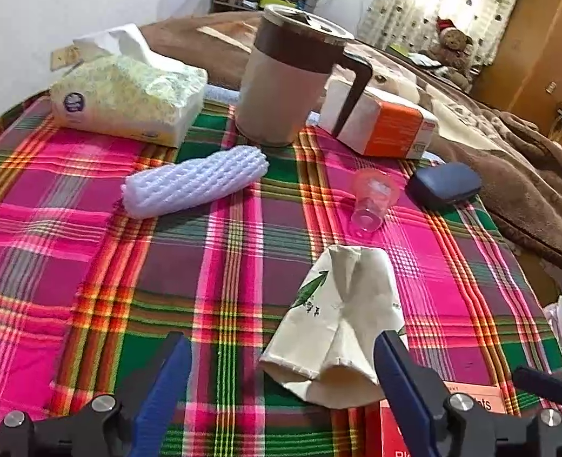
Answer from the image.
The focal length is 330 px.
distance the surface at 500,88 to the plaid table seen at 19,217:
2.562 m
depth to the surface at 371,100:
0.332 m
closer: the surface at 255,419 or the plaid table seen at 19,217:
The surface at 255,419
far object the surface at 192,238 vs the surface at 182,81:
The surface at 182,81
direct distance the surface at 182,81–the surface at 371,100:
0.194 m
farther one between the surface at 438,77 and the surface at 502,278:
The surface at 438,77
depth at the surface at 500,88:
1.811 m
